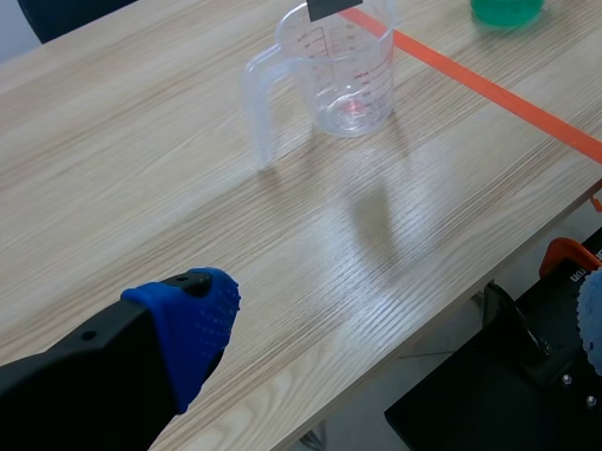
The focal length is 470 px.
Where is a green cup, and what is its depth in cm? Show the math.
Position in the image: (503, 1)
Edge pixels: (471, 2), (543, 2)
Size in pixels = 543 − 471 = 72 px
Real size ≈ 7.0 cm
Depth = focal length × real size / size in pixels = 470 × 7.0 / 72 = 45.7 cm
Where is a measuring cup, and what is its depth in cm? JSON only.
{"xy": [351, 77], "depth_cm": 34.3}
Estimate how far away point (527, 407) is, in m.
0.479
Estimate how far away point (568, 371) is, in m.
0.485
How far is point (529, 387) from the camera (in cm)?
48.9
